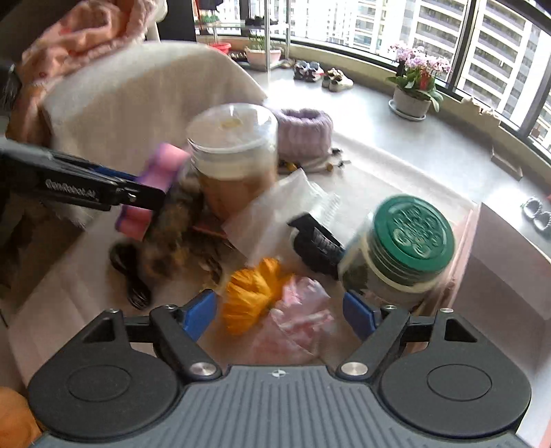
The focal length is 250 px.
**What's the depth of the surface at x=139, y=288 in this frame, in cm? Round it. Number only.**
22

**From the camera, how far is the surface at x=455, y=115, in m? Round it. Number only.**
1.42

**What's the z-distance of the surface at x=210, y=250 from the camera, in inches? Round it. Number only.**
9

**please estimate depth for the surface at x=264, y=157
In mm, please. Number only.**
196

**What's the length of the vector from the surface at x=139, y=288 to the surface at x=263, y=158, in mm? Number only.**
166

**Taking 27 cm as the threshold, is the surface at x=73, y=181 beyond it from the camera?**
Nope

